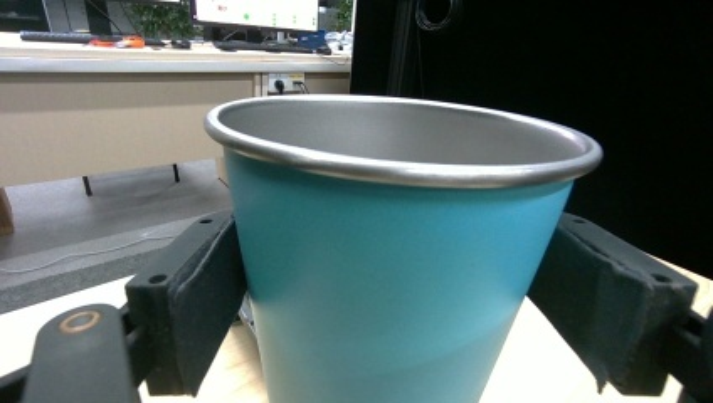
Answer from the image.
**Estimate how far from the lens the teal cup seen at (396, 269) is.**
5.9 centimeters

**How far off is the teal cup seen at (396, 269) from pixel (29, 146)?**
152.1 centimeters

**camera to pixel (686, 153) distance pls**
77.8 centimeters

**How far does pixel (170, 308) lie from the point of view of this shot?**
6.5 centimeters

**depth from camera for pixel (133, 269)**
132.6 centimeters

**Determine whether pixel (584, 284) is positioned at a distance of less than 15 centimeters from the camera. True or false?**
true

